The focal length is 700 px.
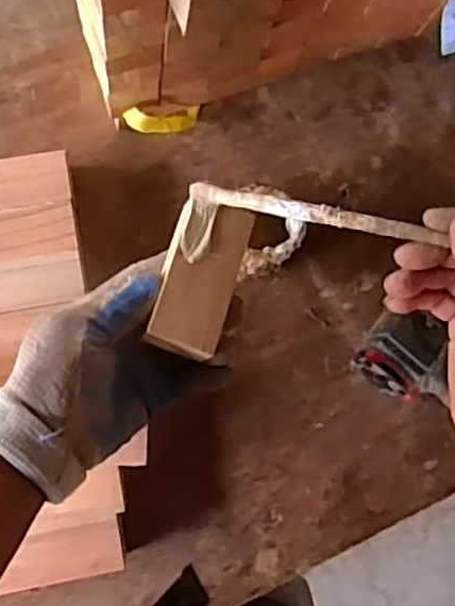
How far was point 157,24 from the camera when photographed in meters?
0.465

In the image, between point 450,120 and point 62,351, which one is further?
point 450,120

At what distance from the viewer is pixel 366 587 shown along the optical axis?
1469mm

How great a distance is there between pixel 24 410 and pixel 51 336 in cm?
4.5

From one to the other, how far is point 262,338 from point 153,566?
0.718 ft

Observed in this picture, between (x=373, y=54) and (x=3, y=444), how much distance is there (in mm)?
512

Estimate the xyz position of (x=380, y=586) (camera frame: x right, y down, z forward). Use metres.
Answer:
(0.311, 0.580, 1.476)

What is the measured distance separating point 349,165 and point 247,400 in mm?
242

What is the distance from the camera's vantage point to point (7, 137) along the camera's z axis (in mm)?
641

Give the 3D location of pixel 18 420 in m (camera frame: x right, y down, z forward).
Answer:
(-0.117, 0.065, 0.389)

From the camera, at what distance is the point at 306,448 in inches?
24.79

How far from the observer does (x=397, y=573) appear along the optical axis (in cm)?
147.7

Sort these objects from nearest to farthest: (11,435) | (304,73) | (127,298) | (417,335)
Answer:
(11,435) < (127,298) < (417,335) < (304,73)

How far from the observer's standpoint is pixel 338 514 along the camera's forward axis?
2.066 feet

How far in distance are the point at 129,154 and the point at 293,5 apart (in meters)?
0.209

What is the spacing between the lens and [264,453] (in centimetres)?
62.8

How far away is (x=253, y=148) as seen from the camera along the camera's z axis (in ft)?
2.163

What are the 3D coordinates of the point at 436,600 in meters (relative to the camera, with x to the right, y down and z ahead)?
(0.427, 0.608, 1.481)

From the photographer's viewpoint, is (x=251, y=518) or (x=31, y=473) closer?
(x=31, y=473)

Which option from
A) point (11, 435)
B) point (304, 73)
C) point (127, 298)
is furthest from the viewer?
point (304, 73)

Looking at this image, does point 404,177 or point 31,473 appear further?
point 404,177

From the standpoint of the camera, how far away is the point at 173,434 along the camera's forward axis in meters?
0.625

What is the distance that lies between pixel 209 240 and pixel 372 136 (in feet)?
0.970
